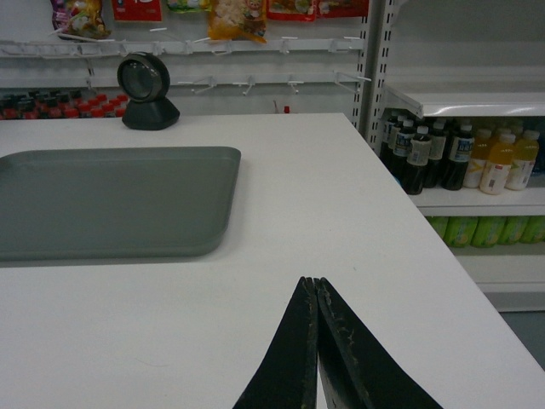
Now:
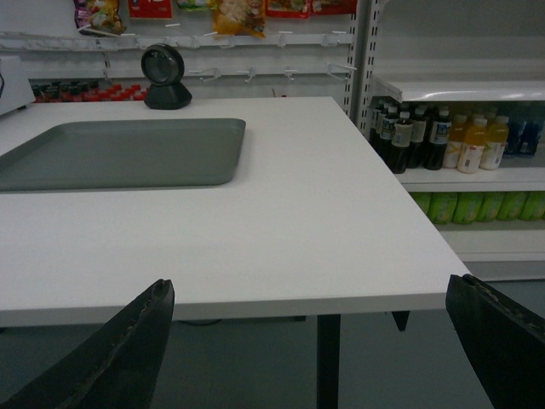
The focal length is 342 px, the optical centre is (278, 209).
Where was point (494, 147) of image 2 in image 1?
[522, 166]
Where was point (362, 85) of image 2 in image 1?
[373, 95]
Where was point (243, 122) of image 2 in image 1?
[238, 151]
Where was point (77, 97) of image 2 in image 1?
[55, 109]
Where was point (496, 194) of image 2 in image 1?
[522, 217]
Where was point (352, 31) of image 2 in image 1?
[362, 36]
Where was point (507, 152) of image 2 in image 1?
[534, 170]
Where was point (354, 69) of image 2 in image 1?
[365, 79]
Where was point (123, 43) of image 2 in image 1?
[107, 49]
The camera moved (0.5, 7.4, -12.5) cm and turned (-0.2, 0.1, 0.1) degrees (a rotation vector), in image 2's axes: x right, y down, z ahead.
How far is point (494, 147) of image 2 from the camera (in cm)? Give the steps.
Same point in image 1: (522, 166)
Lens distortion: small
With the camera's turn undone = (522, 166) rotated by (0.2, -0.1, -0.1) degrees = (521, 164)
Shift in x = 521 − 494 = 27 px
Pixels from centre = 521 − 278 = 243 px
Depth = (focal length × move right − pixels from centre × move ahead) ÷ shift = (342 × 0.5 − 243 × (-12.5)) ÷ 27 = (171 − (-3037.5)) ÷ 27 = 3208.5 ÷ 27 = 118.8 cm
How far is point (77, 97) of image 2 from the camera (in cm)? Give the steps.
Same point in image 1: (55, 109)
Lens distortion: small
With the camera's turn undone = (55, 109) rotated by (0.2, -0.1, -0.1) degrees = (54, 108)
Shift in x = 54 − 77 = -23 px
Pixels from centre = 54 − 278 = -224 px
Depth = (focal length × move right − pixels from centre × move ahead) ÷ shift = (342 × 0.5 − (-224) × (-12.5)) ÷ (-23) = (171 − 2800) ÷ (-23) = -2629 ÷ (-23) = 114.3 cm
